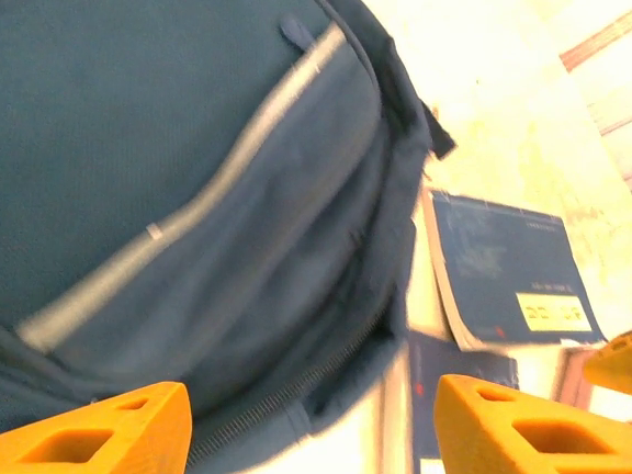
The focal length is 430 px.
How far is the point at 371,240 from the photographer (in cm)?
22.4

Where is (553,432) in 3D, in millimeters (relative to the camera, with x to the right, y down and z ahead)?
(40, 33, 72)

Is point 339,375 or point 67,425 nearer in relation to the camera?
point 67,425

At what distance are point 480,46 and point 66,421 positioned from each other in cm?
52.6

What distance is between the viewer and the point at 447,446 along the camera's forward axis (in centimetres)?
8.8

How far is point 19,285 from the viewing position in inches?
5.52

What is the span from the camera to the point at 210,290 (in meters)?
0.17

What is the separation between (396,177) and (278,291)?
98 mm

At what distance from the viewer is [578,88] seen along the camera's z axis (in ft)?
2.05

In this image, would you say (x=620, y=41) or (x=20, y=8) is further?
(x=620, y=41)

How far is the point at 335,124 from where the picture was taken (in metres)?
0.23

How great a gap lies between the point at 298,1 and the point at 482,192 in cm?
24.3

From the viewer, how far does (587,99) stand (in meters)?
0.62

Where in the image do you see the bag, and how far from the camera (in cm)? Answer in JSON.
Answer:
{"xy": [178, 178], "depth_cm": 17.8}

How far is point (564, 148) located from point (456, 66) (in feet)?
0.58

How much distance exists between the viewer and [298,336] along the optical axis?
0.20 m

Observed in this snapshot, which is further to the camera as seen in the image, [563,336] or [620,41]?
[620,41]

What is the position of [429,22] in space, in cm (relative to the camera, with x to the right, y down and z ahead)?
(11.6, -22.0, 44.1)
